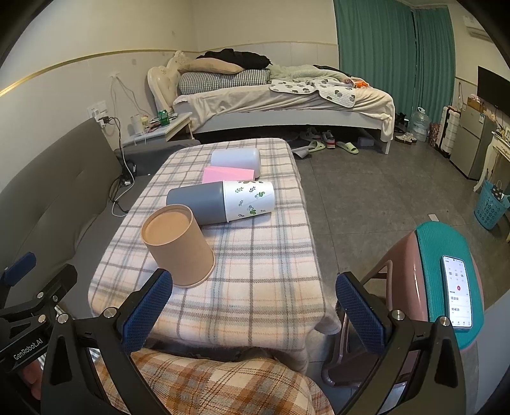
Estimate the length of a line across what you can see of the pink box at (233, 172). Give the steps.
Physical size ~ 9.8 cm
Edges: (203, 175), (254, 171)
Apparent size = sqrt((254 - 203)**2 + (175 - 171)**2) = 51 px
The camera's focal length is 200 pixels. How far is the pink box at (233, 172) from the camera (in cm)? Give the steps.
Distance = focal length * physical size / apparent size = 200 * 9.8 / 51 = 38.4 cm
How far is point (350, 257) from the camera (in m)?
0.84
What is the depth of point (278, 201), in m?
0.37
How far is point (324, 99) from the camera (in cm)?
130.9
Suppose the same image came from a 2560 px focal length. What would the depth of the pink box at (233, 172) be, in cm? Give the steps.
Distance = focal length * physical size / apparent size = 2560 * 9.8 / 51 = 491.9 cm
